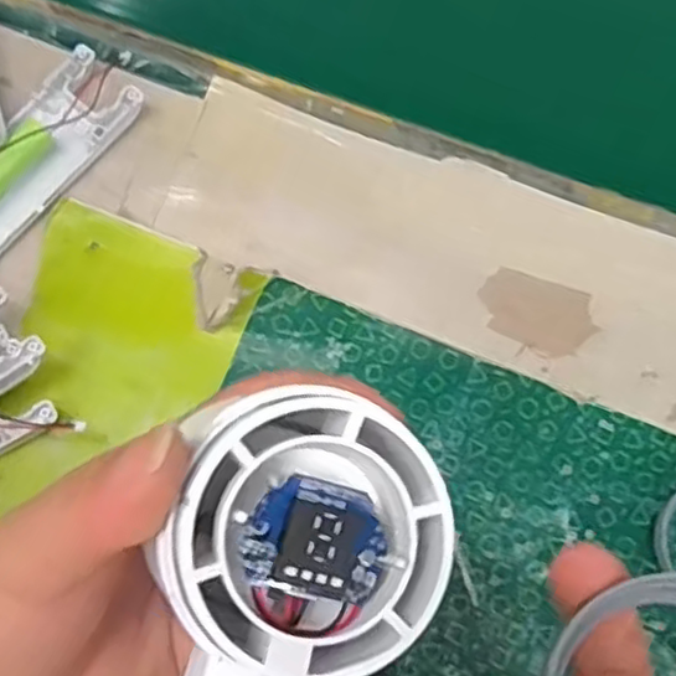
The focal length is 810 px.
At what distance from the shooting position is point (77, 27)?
1.221 ft

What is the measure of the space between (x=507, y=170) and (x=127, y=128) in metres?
0.173

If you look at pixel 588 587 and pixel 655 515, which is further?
pixel 655 515

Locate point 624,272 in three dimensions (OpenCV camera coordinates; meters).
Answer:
(0.120, -0.027, 0.373)

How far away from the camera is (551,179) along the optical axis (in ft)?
1.278

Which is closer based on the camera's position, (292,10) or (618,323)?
(618,323)

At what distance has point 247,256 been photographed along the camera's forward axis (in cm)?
35.4

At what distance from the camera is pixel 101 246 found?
1.123 feet

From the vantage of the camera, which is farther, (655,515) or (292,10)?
(292,10)

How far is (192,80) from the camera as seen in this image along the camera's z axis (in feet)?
1.220

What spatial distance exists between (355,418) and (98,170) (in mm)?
242

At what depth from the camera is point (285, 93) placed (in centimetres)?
38.4

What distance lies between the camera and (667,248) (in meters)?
0.381

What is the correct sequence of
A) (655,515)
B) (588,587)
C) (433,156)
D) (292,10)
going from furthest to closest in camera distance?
(292,10) → (433,156) → (655,515) → (588,587)

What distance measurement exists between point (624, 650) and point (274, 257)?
0.217 meters

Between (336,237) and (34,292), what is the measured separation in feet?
0.436

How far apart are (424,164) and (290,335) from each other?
102 millimetres

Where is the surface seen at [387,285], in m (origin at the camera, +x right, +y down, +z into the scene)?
(0.019, -0.022, 0.357)

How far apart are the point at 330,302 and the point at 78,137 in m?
0.133

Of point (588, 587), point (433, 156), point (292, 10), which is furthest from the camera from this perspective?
point (292, 10)

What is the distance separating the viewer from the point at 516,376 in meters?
0.354

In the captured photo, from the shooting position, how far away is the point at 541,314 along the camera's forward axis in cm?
36.2

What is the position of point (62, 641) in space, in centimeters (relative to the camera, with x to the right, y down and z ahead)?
(-6.3, 6.9, 17.3)
